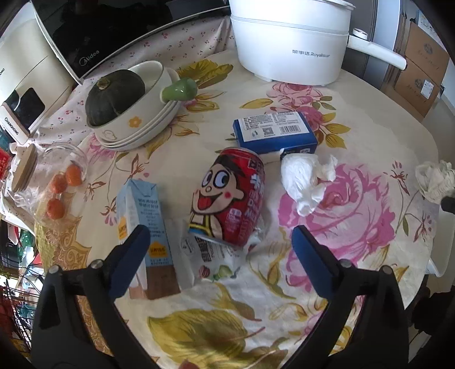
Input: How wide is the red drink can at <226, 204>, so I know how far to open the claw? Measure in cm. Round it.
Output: 6
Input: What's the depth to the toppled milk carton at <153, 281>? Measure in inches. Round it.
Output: 5
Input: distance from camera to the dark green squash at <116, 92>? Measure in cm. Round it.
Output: 18
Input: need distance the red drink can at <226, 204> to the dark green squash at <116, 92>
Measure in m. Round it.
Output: 0.20
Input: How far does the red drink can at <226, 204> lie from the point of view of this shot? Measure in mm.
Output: 134
